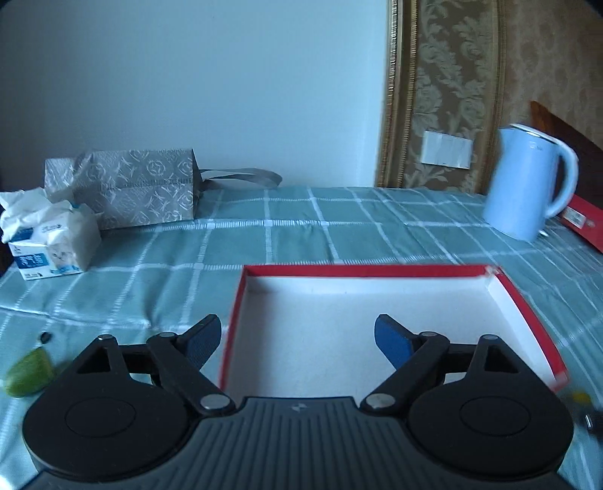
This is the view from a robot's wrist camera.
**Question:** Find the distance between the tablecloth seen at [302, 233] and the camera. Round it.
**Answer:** 17 in.

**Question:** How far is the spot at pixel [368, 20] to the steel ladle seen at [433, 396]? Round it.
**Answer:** I don't see the steel ladle anywhere in the frame.

